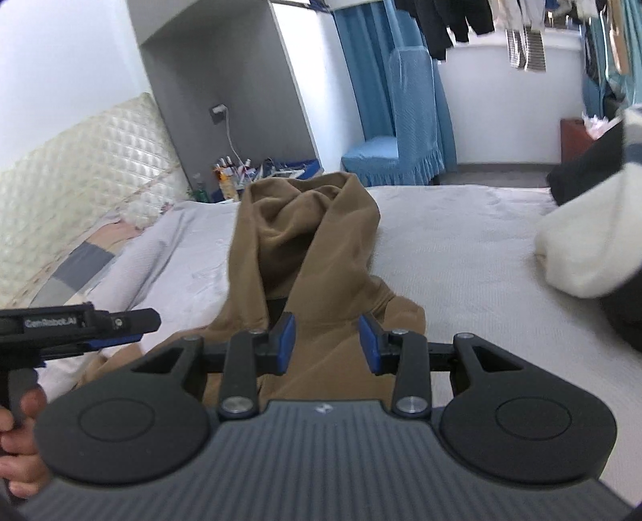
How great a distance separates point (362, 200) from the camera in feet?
1.56

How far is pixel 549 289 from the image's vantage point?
11.79 inches

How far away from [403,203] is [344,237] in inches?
8.49

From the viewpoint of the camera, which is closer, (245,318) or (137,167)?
(245,318)

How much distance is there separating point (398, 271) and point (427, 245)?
0.08m

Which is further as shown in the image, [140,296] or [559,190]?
[140,296]

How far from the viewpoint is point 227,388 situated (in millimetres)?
64

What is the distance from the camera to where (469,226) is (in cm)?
46.2

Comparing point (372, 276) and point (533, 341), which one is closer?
point (533, 341)

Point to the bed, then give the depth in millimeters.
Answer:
[462,241], 433 millimeters

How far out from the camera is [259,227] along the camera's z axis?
0.44m

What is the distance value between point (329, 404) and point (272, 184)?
0.46 m

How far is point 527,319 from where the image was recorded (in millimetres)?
279

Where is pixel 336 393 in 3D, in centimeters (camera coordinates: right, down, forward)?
(0.6, 11.3, 22.5)

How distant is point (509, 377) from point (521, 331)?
271 millimetres

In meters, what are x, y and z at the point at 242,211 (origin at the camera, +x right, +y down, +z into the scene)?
(-0.133, -0.066, 0.450)

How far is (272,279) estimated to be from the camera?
431 millimetres

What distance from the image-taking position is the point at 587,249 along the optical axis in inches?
9.09

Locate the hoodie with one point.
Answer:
(317, 281)
